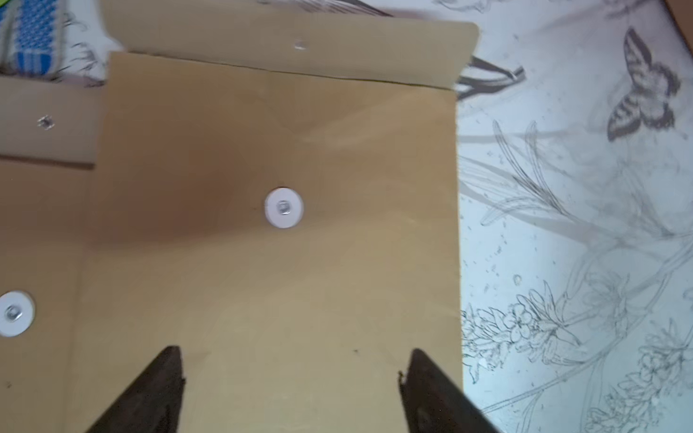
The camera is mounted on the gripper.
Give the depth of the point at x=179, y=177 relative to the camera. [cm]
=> 18.7
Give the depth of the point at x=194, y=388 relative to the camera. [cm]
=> 19.2
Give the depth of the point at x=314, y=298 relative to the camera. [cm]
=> 21.2
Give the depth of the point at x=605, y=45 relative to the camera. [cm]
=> 27.6
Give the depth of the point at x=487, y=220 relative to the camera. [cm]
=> 24.6
